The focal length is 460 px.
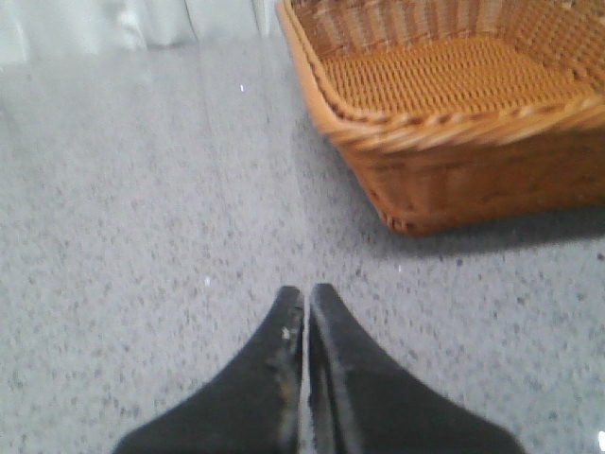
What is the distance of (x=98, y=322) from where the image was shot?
0.647 feet

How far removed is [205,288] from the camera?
0.209 m

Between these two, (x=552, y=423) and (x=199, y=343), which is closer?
(x=552, y=423)

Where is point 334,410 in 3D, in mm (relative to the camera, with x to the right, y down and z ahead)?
(4, 26, 60)

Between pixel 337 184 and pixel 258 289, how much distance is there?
0.093 meters

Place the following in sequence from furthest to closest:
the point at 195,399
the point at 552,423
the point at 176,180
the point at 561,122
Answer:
1. the point at 176,180
2. the point at 561,122
3. the point at 552,423
4. the point at 195,399

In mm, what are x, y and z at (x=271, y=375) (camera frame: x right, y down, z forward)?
(-5, 25, 71)

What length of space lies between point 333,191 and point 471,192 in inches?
3.50

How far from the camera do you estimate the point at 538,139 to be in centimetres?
16.7

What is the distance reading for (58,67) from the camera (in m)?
0.562

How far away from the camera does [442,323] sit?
7.05 inches

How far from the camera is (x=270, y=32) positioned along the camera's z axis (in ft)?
1.982

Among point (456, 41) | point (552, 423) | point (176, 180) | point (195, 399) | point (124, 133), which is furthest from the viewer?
point (456, 41)

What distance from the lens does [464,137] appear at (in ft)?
0.530

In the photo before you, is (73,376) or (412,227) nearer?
(73,376)

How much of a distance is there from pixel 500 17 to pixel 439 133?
1.154 feet

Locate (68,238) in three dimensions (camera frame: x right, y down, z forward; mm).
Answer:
(-126, 17, 253)

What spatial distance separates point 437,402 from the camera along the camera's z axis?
2.44 inches

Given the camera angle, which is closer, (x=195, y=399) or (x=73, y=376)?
(x=195, y=399)

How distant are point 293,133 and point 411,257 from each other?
0.524 ft

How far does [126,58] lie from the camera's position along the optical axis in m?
0.572

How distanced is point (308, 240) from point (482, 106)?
0.554 ft

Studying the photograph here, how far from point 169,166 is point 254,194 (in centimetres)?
7.7
